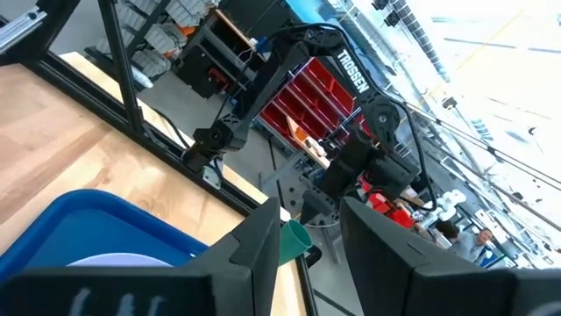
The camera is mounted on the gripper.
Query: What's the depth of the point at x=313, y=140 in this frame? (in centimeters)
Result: The distance from the camera to the point at x=313, y=140 is 258.9 centimeters.
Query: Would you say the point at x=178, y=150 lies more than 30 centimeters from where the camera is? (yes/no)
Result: Yes.
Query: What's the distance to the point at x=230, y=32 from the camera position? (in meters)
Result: The point at x=230, y=32 lies at roughly 3.355 meters from the camera.
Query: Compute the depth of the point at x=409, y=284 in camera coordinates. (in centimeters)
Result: The distance from the camera to the point at x=409, y=284 is 5.8 centimeters.
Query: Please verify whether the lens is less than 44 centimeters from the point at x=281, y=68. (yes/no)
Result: No.
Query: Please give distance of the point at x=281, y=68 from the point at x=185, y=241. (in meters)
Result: In the real scene, the point at x=281, y=68 and the point at x=185, y=241 are separated by 0.366 meters, point to point.
